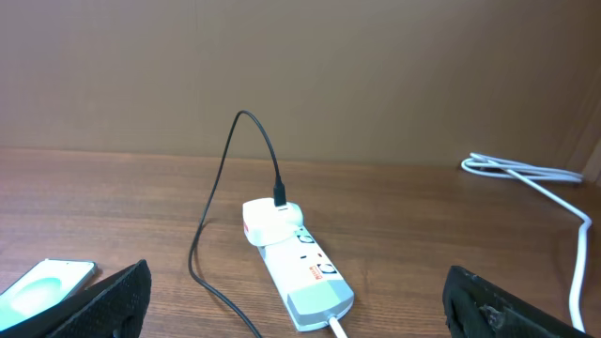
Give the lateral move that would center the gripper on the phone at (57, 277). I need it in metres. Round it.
That's 0.26 metres to the left.
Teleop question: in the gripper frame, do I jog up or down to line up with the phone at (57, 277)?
Shift down.
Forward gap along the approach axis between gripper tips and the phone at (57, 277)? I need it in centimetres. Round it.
It's 17 centimetres.
